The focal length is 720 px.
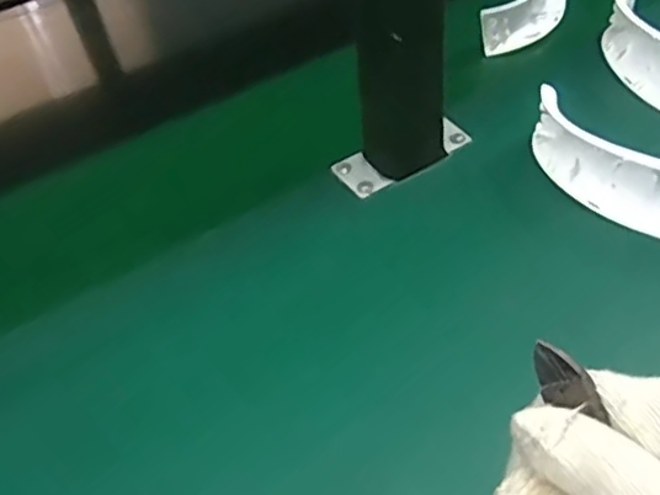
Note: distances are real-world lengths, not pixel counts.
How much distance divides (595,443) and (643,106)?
371 mm

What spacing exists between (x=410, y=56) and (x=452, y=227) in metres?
0.114

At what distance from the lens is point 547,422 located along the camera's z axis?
0.841 feet

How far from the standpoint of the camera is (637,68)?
21.69 inches

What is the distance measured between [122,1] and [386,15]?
7.922ft

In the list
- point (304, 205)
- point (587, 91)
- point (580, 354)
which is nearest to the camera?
point (580, 354)

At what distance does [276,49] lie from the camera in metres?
1.468

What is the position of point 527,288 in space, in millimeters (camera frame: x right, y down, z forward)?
(128, 26, 453)

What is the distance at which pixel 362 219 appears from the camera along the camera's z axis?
19.22 inches

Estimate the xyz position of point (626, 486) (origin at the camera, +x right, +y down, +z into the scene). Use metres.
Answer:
(0.104, 0.084, 0.242)

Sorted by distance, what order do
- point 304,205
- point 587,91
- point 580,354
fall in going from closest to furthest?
1. point 580,354
2. point 304,205
3. point 587,91

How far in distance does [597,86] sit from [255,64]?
3.222ft

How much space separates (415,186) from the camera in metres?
0.504

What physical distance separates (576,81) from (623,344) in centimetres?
25.3

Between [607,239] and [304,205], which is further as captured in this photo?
[304,205]

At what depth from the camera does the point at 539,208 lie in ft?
1.554

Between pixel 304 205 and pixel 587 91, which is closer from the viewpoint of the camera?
pixel 304 205

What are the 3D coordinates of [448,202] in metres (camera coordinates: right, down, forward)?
(0.083, -0.031, 0.492)

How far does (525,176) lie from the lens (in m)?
0.495

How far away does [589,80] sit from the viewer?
577 millimetres

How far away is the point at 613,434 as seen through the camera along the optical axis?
25.7 centimetres
